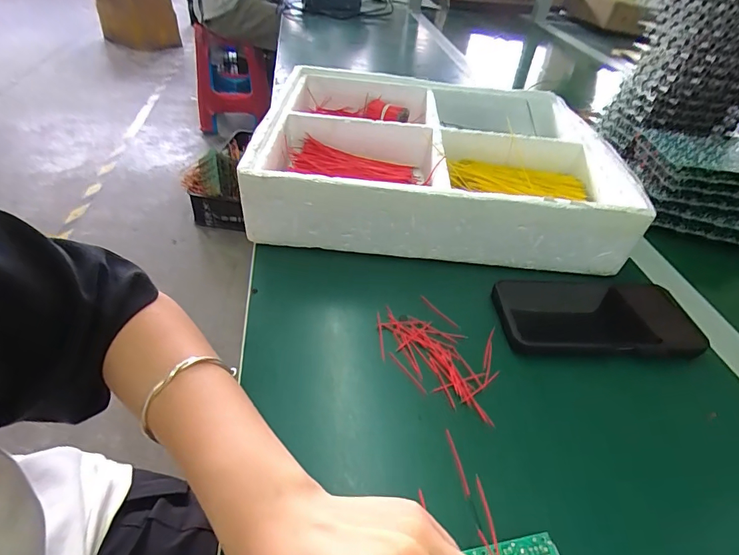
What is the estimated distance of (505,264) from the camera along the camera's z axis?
0.422 meters

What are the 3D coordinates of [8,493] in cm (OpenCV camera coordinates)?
(-20.8, 12.4, 24.4)

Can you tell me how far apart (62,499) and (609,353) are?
1.471ft

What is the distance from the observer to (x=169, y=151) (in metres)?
2.280

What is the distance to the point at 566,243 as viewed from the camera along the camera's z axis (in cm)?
39.5

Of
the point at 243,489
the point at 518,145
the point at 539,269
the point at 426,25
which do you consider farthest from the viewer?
the point at 426,25

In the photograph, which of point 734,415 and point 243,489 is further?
point 734,415

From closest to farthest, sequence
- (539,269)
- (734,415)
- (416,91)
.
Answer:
1. (734,415)
2. (539,269)
3. (416,91)

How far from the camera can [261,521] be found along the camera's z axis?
0.638 ft

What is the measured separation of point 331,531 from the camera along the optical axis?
0.184 meters

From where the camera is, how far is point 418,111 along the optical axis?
2.070 feet

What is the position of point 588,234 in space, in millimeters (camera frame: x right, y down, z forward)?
(199, -39, 385)

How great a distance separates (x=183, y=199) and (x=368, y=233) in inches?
67.58

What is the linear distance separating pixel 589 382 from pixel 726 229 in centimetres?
31.5

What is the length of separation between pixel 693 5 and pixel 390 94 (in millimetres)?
384

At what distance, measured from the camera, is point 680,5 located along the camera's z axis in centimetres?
53.4

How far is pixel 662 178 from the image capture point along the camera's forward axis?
51.0cm

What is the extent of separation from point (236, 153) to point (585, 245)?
1669 millimetres

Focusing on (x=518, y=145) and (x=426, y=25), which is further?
(x=426, y=25)

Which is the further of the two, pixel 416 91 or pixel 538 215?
pixel 416 91

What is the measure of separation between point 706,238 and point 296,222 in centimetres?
48.0

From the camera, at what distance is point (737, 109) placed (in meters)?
0.586

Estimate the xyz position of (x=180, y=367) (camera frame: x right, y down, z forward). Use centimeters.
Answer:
(-11.5, 5.4, 25.6)
